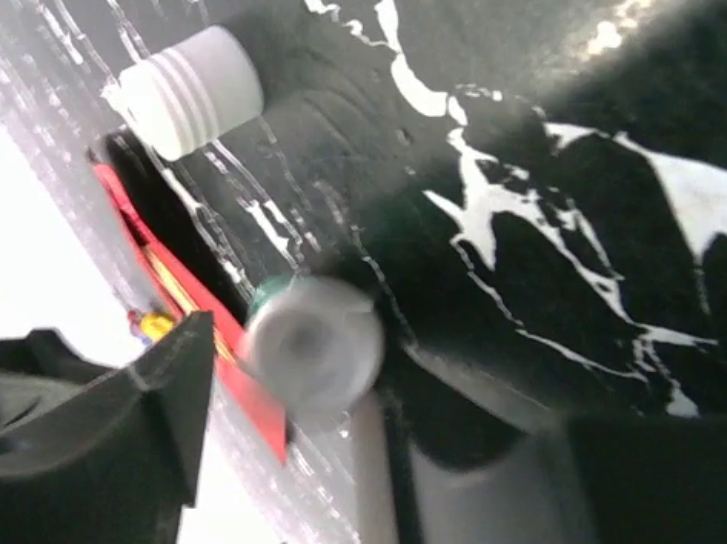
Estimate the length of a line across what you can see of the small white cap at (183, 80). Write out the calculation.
Actual size ≈ 1.9 cm
Edge pixels: (166, 49), (214, 138)
Size in pixels = sqrt((214 - 166)^2 + (138 - 49)^2) = 101 px
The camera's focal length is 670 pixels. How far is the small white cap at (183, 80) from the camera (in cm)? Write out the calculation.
Distance = focal length * actual size / size in pixels = 670 * 1.9 / 101 = 12.6 cm
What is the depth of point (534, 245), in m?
0.088
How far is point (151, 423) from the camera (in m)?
0.096
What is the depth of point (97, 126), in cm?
31.0
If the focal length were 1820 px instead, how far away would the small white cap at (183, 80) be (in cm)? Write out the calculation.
Distance = focal length * actual size / size in pixels = 1820 * 1.9 / 101 = 34.2 cm
